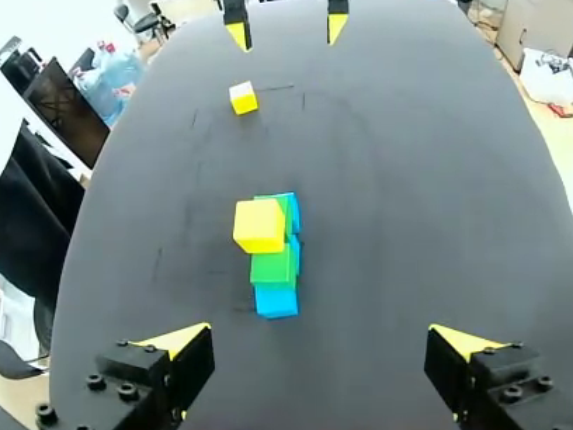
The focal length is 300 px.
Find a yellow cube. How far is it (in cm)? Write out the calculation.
Location: (259, 225)
Edge pixels: (235, 226), (284, 226)
Size in pixels = 284 − 235 = 49 px
Real size ≈ 3.5 cm
Depth = focal length × real size / size in pixels = 300 × 3.5 / 49 = 21.4 cm
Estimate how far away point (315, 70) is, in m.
0.408
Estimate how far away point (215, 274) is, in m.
0.282
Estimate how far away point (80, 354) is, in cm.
24.7
